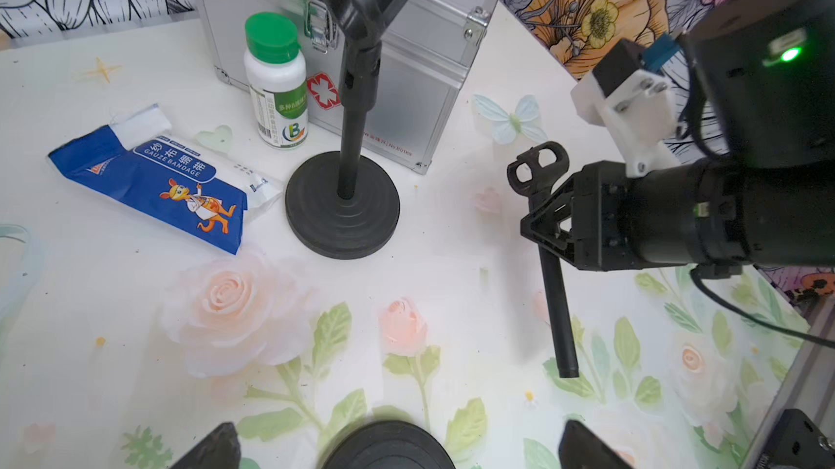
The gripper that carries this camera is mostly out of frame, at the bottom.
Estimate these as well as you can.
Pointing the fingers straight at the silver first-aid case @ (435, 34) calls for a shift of 0.024 metres to the right and 0.118 metres up.
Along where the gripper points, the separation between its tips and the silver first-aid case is 0.240 metres.
